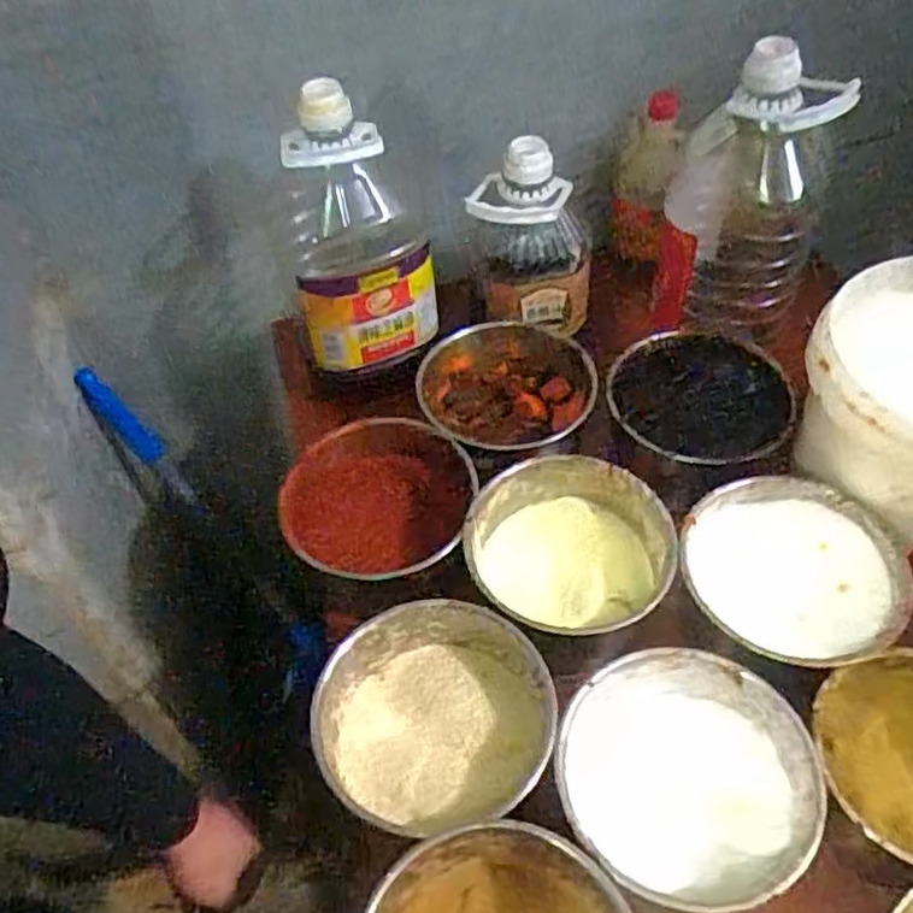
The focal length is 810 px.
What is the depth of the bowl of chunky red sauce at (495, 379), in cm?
81.9
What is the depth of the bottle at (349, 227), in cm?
80.9
